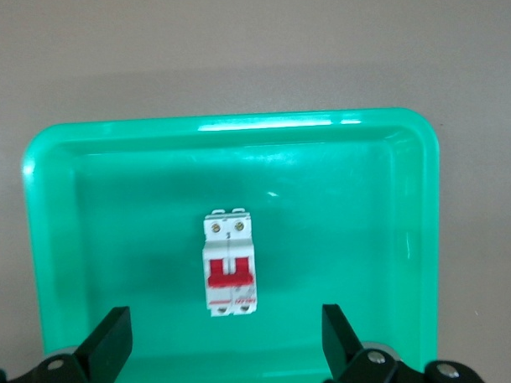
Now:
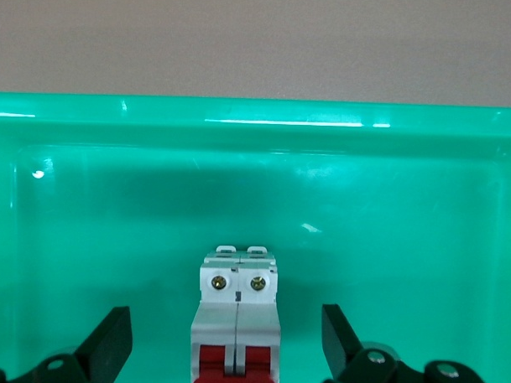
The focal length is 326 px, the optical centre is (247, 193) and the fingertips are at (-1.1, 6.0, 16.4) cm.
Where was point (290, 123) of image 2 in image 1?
[252, 128]
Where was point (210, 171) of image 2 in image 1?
[203, 162]
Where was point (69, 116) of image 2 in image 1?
[107, 135]
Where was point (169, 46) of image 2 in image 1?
[168, 81]
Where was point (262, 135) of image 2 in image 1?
[235, 136]
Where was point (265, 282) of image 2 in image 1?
[243, 225]
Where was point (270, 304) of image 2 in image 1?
[248, 238]
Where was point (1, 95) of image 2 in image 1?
[62, 126]
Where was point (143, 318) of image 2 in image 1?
[167, 264]
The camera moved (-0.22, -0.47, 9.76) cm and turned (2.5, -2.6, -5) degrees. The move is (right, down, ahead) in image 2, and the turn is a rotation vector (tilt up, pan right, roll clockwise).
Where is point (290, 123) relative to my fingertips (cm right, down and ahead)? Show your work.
Same point in image 1: (252, 128)
Lens distortion: small
With the camera's turn undone = (252, 128) rotated by (-2.5, 2.6, 5) degrees = (272, 144)
Disparity in y = 144 − 123 = 21 px
Pixels from centre = 144 − 193 = -49 px
Depth = (focal length × move down − pixels from centre × move ahead) / disparity = (326 × (-0.47) − (-49) × 9.76) / 21 = (-153.22 − (-478.24)) / 21 = 325.02 / 21 = 15.5 cm
Right of the camera = (x − centre x) × depth / focal length = (290 − 247) × 15.5 / 326 = 2.0 cm
Down from the camera = (y − centre y) × depth / focal length = (123 − 193) × 15.5 / 326 = -3.3 cm
Offset = (right, down, depth) − fingertips = (2.0, -3.3, 15.5) − (-1.1, 6.0, 16.4) = (3.1, -9.3, -0.9) cm
Between the fingers? no
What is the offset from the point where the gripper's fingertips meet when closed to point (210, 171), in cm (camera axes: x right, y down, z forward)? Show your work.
Same point in image 1: (203, 162)
Lens distortion: small
With the camera's turn undone = (203, 162) rotated by (-2.5, 2.6, 5) degrees = (220, 173)
Disparity in x = 220 − 210 = 10 px
Pixels from centre = 220 − 247 = -27 px
Depth = (focal length × move right − pixels from centre × move ahead) / disparity = (326 × (-0.22) − (-27) × 9.76) / 10 = (-71.72 − (-263.52)) / 10 = 191.8 / 10 = 19.2 cm
Right of the camera = (x − centre x) × depth / focal length = (210 − 247) × 19.2 / 326 = -2.2 cm
Down from the camera = (y − centre y) × depth / focal length = (171 − 193) × 19.2 / 326 = -1.3 cm
Offset = (right, down, depth) − fingertips = (-2.2, -1.3, 19.2) − (-1.1, 6.0, 16.4) = (-1.1, -7.3, 2.8) cm
Between the fingers? no
